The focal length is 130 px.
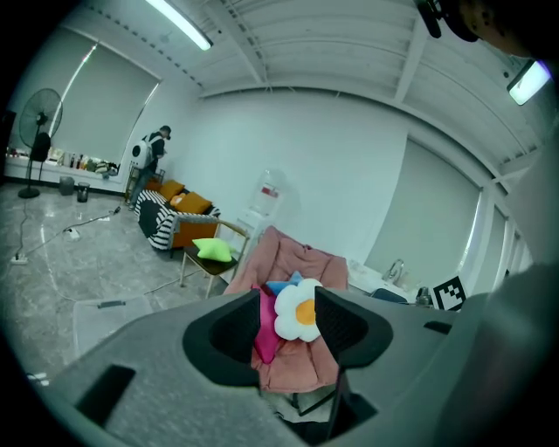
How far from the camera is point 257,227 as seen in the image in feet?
4.034

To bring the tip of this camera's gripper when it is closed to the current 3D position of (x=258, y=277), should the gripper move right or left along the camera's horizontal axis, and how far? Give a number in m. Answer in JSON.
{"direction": "left", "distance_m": 0.157}

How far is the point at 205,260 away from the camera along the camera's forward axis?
35.69 inches

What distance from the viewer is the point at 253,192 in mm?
1321

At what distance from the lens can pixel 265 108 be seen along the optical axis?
1.605m

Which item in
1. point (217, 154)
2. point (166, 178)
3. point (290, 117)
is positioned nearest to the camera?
point (290, 117)

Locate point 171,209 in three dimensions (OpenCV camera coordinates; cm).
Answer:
(-168.2, -22.0, 160.7)

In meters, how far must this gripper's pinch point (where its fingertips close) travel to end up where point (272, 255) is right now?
0.743

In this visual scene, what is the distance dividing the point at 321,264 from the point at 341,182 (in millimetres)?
896

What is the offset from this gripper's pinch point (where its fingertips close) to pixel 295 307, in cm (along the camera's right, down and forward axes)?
(4.1, 33.5, 44.0)

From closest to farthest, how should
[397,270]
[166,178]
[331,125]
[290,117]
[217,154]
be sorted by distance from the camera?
1. [397,270]
2. [331,125]
3. [290,117]
4. [217,154]
5. [166,178]

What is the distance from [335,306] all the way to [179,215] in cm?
155.4

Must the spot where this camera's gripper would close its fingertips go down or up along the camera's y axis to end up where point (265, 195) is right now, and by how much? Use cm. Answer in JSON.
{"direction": "up", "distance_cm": 32.7}

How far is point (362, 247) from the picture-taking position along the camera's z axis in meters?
1.215

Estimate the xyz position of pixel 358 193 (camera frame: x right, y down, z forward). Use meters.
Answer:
(0.752, -0.313, 1.235)

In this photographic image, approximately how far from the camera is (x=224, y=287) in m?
1.259

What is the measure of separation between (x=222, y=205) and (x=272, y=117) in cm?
144.3

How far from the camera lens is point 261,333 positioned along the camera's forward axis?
0.460m

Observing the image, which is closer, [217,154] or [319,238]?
[319,238]

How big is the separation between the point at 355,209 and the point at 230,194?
1554mm

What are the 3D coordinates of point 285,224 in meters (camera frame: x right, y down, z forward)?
(0.003, 0.011, 1.457)

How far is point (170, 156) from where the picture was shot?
2.284 m

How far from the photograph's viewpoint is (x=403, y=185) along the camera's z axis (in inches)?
45.09

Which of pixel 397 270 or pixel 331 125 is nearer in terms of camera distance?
pixel 397 270

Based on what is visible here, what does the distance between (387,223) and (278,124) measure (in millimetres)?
1809

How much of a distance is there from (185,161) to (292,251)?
271.4cm

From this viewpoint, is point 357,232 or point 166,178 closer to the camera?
point 357,232
